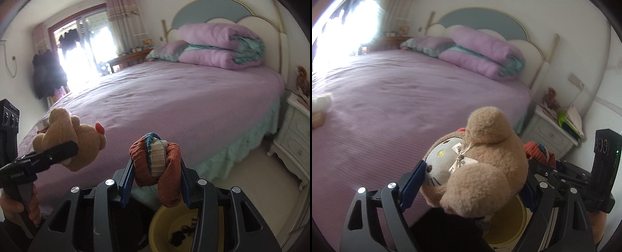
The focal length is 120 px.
Out of point <466, 101> and the tan plush toy at <483, 164>, closest to the camera is the tan plush toy at <483, 164>.
Measured point to point, the tan plush toy at <483, 164> and point <412, 121> are 183 mm apart.
The distance between the lens and point <452, 193> is 60 mm.
Point <466, 101> and point <410, 136> are 219 mm apart.
Of point <549, 78> and point <412, 121>, the one sitting further away is point <549, 78>.
